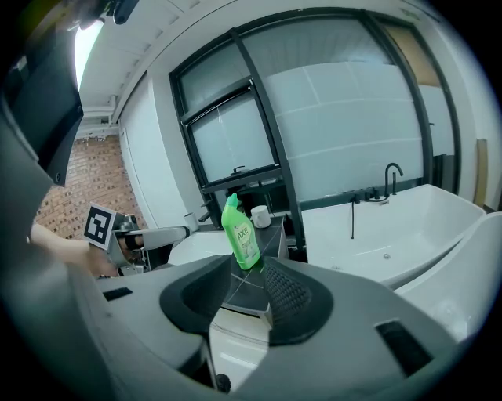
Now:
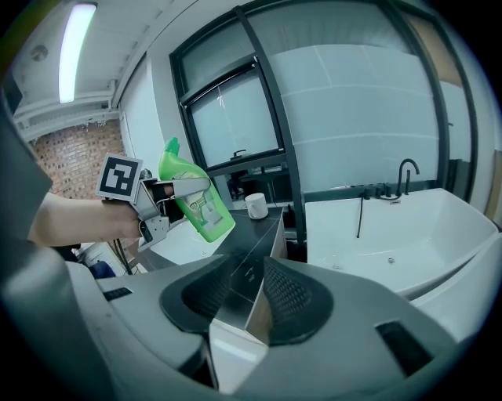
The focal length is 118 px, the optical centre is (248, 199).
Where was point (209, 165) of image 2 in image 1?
[210, 181]
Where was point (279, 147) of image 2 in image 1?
[275, 162]
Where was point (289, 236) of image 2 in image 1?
[290, 243]
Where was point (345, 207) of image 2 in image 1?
[338, 212]
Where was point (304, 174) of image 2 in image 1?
[299, 185]
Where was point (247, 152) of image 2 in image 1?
[246, 168]
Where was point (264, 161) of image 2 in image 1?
[262, 176]
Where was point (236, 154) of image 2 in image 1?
[236, 170]
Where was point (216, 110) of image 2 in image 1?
[215, 130]
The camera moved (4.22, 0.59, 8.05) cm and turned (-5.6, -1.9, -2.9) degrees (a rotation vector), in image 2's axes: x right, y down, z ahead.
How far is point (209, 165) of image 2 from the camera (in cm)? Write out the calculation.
In image 1: (210, 181)
Lens distortion: small
With the camera's turn undone = (210, 181) rotated by (5.6, 1.9, 2.9) degrees = (215, 167)
Disparity in x = 215 - 209 = 6 px, too small to triangulate
Depth: about 122.4 cm
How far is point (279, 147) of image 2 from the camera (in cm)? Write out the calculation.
In image 1: (275, 162)
Lens distortion: small
With the camera's turn undone = (275, 162) rotated by (5.6, 1.9, 2.9) degrees = (282, 150)
Disparity in x = 282 - 279 = 3 px, too small to triangulate
Depth: about 85.4 cm
